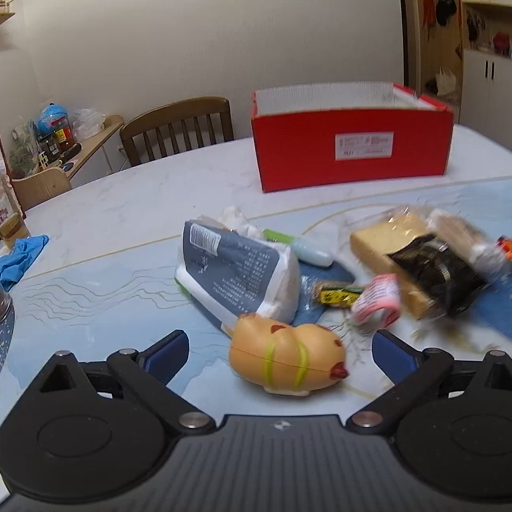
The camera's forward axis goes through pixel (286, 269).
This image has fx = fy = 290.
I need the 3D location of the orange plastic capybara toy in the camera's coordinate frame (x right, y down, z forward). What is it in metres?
(0.002, 0.057, 0.170)
